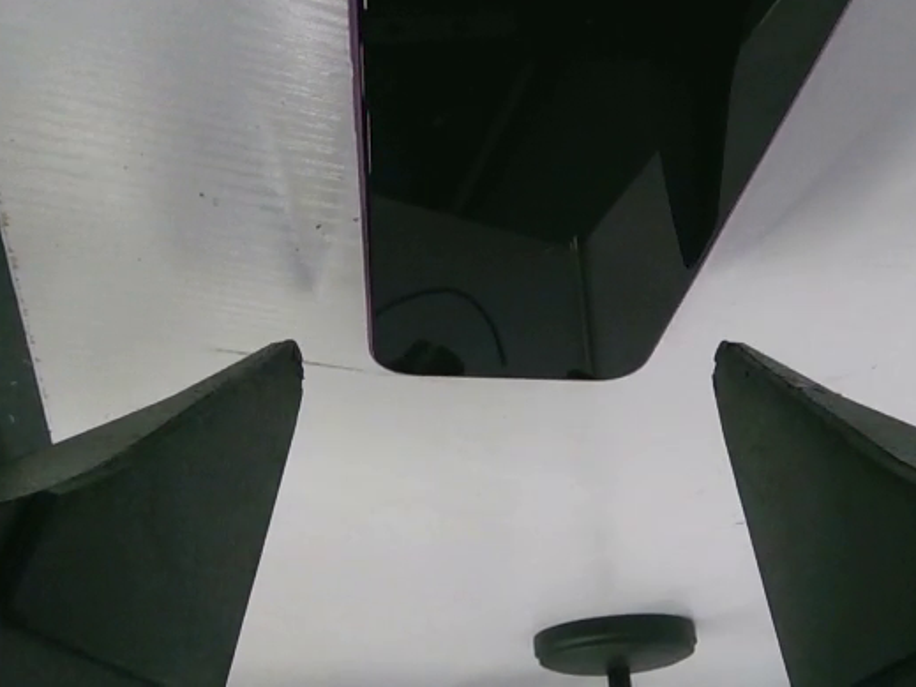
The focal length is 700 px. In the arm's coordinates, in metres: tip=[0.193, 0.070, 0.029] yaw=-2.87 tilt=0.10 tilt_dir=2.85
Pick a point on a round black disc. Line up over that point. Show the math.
Round black disc: at (634, 641)
Where the gripper would land: (502, 299)
Error right in the image ≈ 0.075 m
Error up in the image ≈ -0.361 m
Image right, in the arm's axes = (cos(yaw), sin(yaw)) = (cos(-2.87), sin(-2.87)) = (-0.963, -0.268)
Image up, in the arm's axes = (-sin(yaw), cos(yaw)) = (0.268, -0.963)
Move = error right * image right + error up * image up = 0.075 * (-0.963, -0.268) + (-0.361) * (0.268, -0.963) = (-0.169, 0.328) m
Target = tip + move = (0.193, 0.070) + (-0.169, 0.328) = (0.024, 0.398) m
Length of the move = sqrt((-0.169)^2 + 0.328^2) = 0.369 m
Already lined up (within 0.02 m)? 0.369 >= 0.02, so no
